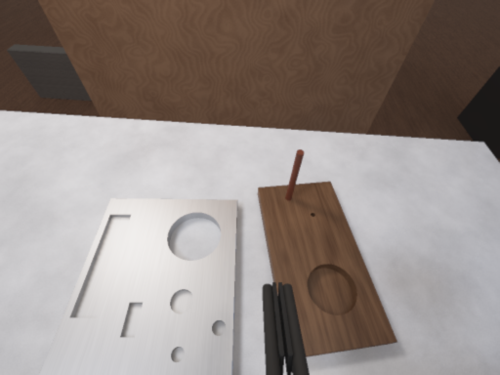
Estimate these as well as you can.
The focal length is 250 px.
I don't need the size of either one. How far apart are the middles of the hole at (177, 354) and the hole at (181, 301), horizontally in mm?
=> 36
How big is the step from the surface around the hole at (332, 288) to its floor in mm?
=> 11
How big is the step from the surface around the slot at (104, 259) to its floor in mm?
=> 5
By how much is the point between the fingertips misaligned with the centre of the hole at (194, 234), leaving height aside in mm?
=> 99
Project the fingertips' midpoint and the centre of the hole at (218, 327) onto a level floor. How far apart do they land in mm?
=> 33
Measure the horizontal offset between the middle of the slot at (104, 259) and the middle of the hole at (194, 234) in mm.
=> 79
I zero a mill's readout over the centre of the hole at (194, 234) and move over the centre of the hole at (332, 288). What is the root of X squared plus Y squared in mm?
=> 130
